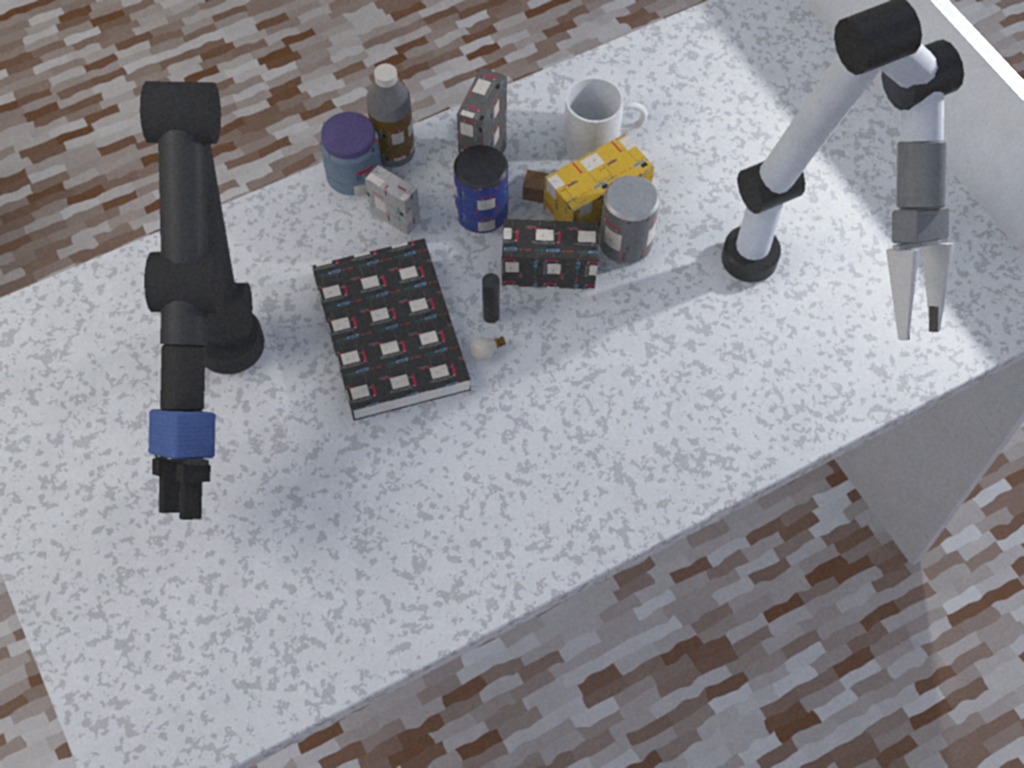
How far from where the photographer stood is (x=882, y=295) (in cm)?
186.6

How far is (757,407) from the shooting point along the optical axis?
178.2 cm

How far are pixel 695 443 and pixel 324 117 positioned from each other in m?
1.68

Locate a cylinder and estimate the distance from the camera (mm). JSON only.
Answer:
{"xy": [491, 298], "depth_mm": 1784}

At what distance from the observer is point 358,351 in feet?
5.86

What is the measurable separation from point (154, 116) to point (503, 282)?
546 mm

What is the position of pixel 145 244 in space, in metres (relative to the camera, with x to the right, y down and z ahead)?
(-0.508, -0.193, 1.897)

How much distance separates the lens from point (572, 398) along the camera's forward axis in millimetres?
1787

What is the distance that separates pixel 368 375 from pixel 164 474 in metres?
0.31

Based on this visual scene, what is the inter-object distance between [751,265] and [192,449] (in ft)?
2.59

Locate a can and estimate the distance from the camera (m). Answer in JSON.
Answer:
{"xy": [481, 188], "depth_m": 1.815}

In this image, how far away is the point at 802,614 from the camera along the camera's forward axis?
2.58 metres

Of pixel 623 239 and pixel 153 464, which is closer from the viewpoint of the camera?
pixel 153 464

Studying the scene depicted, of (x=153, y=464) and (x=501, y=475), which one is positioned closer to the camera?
(x=153, y=464)

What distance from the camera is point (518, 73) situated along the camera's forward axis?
3.20 metres

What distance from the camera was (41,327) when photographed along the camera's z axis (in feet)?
6.01

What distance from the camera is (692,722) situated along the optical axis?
8.135ft

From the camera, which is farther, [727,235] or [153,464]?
[727,235]

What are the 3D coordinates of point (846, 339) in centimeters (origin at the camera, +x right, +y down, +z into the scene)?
(44.8, -6.0, 183.2)
